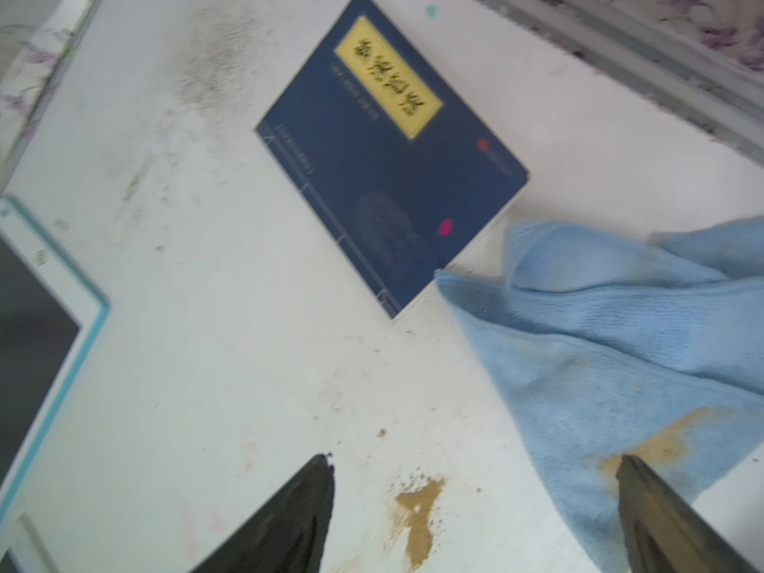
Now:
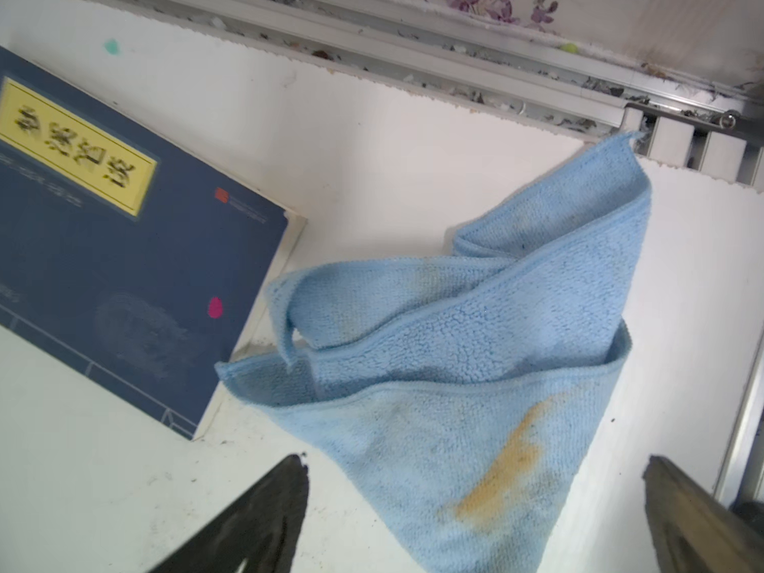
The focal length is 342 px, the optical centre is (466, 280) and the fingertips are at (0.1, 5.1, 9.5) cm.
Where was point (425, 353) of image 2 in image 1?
[618, 325]
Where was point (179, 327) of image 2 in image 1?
[414, 232]
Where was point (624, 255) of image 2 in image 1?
out of view
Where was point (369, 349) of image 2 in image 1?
[569, 303]
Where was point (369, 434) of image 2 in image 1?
[534, 372]
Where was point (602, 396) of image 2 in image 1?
out of view
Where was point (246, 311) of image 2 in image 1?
[468, 238]
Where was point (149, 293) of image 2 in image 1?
[402, 199]
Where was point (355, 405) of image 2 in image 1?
[536, 344]
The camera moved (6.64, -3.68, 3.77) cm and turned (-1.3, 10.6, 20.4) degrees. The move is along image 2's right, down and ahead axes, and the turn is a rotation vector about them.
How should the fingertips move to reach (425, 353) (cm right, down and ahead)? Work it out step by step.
In image 1: (618, 325)
Lens distortion: small
Corrected for the turn = (618, 325) rotated by (1.3, -10.6, -20.4) degrees = (553, 273)
Parallax in x = 553 - 425 = 128 px
Pixels from centre = 553 - 466 = 87 px
Depth = (focal length × move right - pixels from centre × move ahead) / parallax = (342 × 6.64 - 87 × 3.77) / 128 = (2270.88 - 327.99) / 128 = 1942.89 / 128 = 15.2 cm
Right of the camera ≈ -1.8 cm
Down from the camera ≈ 3.0 cm
Offset = (right, down, depth) - fingertips = (-1.8, 3.0, 15.2) - (0.1, 5.1, 9.5) = (-1.9, -2.1, 5.7) cm
Between the fingers? no
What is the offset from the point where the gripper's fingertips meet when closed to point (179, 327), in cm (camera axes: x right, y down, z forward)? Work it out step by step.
In image 1: (414, 232)
Lens distortion: small
Corrected for the turn = (414, 232) rotated by (1.3, -10.6, -20.4) degrees = (332, 255)
Parallax in x = 332 - 179 = 153 px
Pixels from centre = 332 - 466 = -134 px
Depth = (focal length × move right - pixels from centre × move ahead) / parallax = (342 × 6.64 - (-134) × 3.77) / 153 = (2270.88 - (-505.18)) / 153 = 2776.06 / 153 = 18.1 cm
Right of the camera ≈ -15.2 cm
Down from the camera ≈ 2.3 cm
Offset = (right, down, depth) - fingertips = (-15.2, 2.3, 18.1) - (0.1, 5.1, 9.5) = (-15.3, -2.8, 8.6) cm
Between the fingers? no
